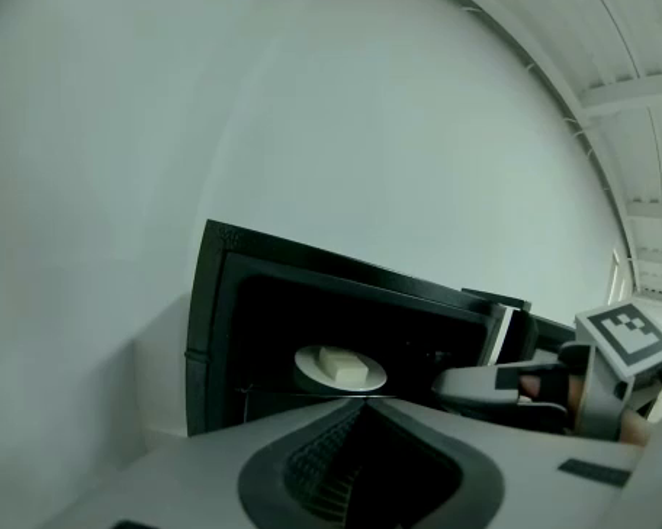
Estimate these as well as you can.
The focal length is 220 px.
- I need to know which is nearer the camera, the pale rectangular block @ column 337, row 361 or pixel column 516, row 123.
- The pale rectangular block @ column 337, row 361
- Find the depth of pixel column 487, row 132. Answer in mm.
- ~807 millimetres
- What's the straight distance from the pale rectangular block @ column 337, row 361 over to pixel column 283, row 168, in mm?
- ~550 millimetres
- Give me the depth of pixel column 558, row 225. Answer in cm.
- ~99.4 centimetres
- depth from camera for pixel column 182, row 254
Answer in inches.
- ~22.3 inches
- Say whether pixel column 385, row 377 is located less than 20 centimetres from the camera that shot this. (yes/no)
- No
